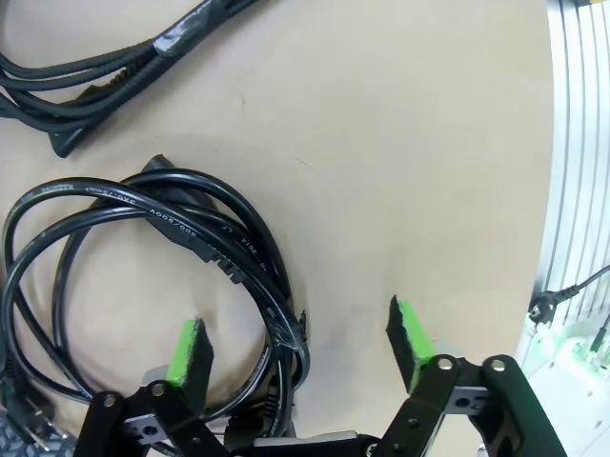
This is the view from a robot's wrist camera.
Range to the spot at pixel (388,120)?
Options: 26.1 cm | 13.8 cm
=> 13.8 cm
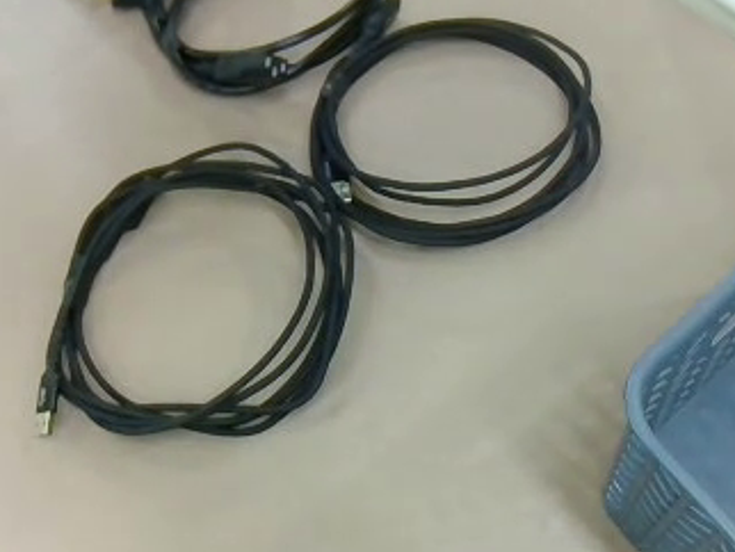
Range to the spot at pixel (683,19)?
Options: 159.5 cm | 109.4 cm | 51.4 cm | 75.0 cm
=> 51.4 cm
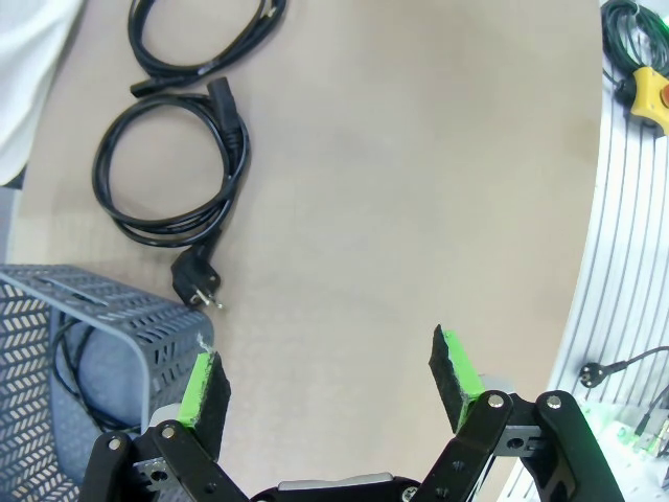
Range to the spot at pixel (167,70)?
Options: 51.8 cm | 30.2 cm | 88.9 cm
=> 30.2 cm
